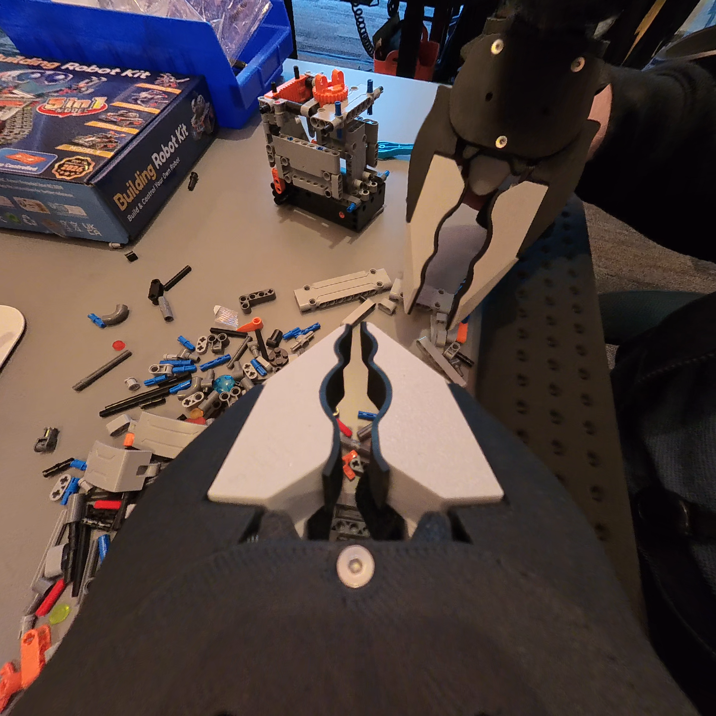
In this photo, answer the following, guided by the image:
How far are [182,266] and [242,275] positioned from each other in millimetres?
59

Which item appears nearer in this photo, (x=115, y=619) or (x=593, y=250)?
(x=115, y=619)

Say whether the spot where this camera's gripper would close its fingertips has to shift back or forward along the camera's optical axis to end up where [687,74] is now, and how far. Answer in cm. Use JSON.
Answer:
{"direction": "forward", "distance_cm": 6.5}

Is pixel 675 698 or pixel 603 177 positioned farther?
pixel 603 177

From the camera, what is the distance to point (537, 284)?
10.54 inches

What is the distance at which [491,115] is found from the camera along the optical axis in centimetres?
16.5

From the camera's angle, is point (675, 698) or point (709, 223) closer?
point (675, 698)

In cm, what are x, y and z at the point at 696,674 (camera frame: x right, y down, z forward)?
(18.8, 17.6, 16.7)

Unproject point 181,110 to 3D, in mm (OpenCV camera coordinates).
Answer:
(-192, -269, 327)

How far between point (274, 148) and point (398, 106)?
0.949 ft

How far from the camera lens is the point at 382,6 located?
2.253 meters

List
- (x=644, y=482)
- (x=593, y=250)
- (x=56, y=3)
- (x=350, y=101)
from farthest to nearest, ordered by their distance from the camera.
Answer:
1. (x=593, y=250)
2. (x=56, y=3)
3. (x=350, y=101)
4. (x=644, y=482)

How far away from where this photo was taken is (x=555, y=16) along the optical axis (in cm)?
10.9

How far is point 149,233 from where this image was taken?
1.004 ft

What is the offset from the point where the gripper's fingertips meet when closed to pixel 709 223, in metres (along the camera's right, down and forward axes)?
(0.302, -0.100, 0.107)

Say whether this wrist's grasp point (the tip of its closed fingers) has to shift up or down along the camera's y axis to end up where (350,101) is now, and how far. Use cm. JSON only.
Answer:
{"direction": "up", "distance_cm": 19.7}

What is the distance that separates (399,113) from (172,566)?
1.855 feet

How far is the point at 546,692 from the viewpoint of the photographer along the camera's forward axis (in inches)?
1.48

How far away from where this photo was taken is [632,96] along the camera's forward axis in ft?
0.704

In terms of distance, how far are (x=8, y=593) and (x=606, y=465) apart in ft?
1.190

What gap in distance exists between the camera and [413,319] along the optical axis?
270 millimetres

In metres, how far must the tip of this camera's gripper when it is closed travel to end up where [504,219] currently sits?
0.118

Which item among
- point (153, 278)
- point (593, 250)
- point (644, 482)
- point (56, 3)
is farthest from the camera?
point (593, 250)

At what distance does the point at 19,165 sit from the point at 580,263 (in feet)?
1.641

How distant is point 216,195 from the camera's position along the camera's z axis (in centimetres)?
33.8

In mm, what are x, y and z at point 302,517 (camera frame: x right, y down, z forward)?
(-13, 38, 72)

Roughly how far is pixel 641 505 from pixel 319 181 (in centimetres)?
36.0
